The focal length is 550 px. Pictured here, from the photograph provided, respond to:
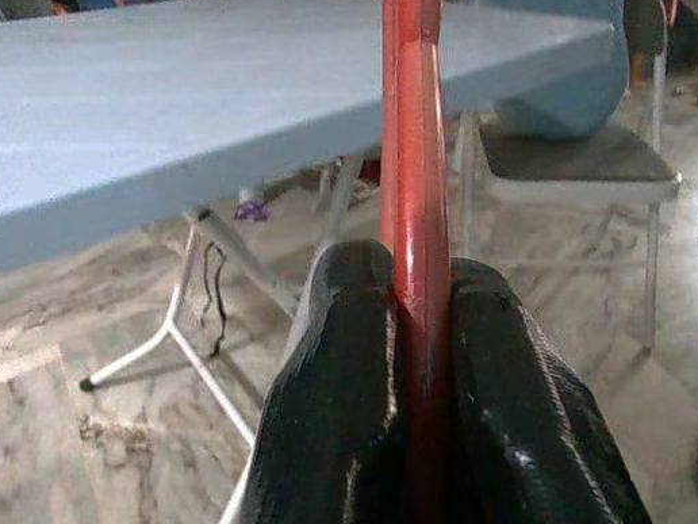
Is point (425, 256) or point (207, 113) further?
point (207, 113)

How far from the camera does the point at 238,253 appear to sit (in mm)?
721

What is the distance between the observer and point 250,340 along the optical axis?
124.5cm

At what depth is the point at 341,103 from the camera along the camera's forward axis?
45.3cm

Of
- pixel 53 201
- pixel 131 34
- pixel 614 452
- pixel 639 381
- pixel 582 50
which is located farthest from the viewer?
pixel 639 381

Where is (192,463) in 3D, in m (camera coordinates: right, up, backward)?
(-0.275, -0.356, -0.995)

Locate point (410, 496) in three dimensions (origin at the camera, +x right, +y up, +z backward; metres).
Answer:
(0.008, -0.028, -0.067)

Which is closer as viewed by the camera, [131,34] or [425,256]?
[425,256]

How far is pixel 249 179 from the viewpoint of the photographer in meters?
0.412

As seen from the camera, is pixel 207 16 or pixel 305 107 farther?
pixel 207 16

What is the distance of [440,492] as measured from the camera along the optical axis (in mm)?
68

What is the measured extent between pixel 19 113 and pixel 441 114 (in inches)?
20.04

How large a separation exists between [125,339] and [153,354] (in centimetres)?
9.6

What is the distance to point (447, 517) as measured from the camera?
6.7 centimetres

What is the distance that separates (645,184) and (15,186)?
3.161 ft

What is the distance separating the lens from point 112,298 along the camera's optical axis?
1.396 metres

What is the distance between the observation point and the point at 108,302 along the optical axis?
138.7 cm

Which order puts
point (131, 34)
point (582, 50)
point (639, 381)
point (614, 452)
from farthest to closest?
1. point (639, 381)
2. point (131, 34)
3. point (582, 50)
4. point (614, 452)

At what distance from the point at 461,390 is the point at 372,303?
0.054ft

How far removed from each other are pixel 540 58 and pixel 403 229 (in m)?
0.570

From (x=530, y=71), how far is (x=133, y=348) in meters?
1.031

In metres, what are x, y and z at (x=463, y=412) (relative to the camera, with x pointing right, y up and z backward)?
(0.013, -0.017, -0.062)

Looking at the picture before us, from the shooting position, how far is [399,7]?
0.328 feet
